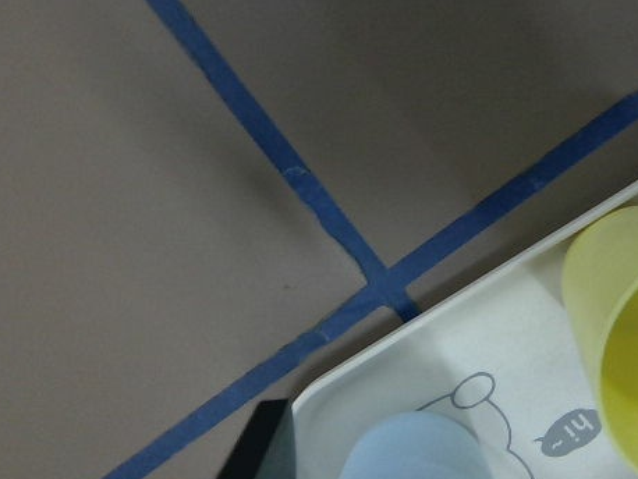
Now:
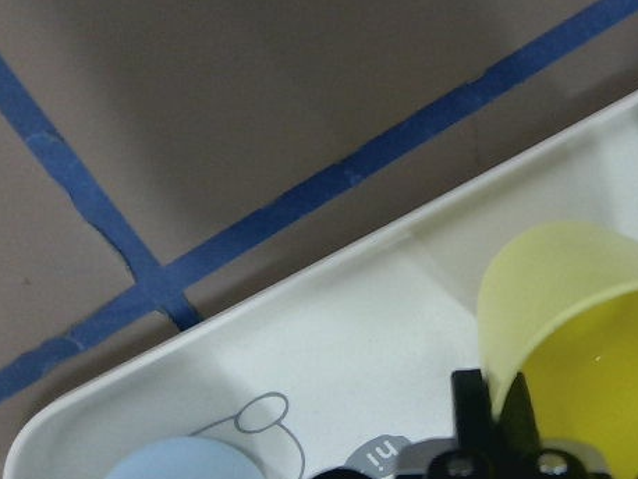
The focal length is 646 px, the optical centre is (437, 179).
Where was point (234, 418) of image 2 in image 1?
[451, 395]
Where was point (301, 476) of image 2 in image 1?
[508, 447]
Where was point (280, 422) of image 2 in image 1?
[489, 398]
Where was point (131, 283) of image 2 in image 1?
[364, 284]
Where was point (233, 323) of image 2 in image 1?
[446, 314]
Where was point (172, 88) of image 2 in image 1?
[389, 123]
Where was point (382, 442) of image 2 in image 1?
[576, 415]
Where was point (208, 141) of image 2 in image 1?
[419, 163]
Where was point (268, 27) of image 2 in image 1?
[462, 66]
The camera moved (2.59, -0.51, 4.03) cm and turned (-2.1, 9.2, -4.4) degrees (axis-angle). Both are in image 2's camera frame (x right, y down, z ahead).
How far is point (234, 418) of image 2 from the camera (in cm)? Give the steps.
Same point in image 1: (451, 395)
Lens distortion: small
Corrected for the turn = (451, 395) rotated by (2.1, -9.2, 4.4) degrees = (331, 368)
Disparity in x = 331 − 234 = 97 px
Pixels from centre = 331 − 437 = -106 px
Depth = (focal length × move right − pixels from centre × move ahead) / disparity = (646 × 2.59 − (-106) × 4.03) / 97 = (1673.14 − (-427.18)) / 97 = 2100.32 / 97 = 21.7 cm
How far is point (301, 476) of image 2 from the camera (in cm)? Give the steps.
Same point in image 1: (508, 447)
Lens distortion: small
Corrected for the turn = (508, 447) rotated by (2.1, -9.2, 4.4) degrees = (384, 420)
Disparity in x = 384 − 301 = 83 px
Pixels from centre = 384 − 437 = -53 px
Depth = (focal length × move right − pixels from centre × move ahead) / disparity = (646 × 2.59 − (-53) × 4.03) / 83 = (1673.14 − (-213.59)) / 83 = 1886.73 / 83 = 22.7 cm
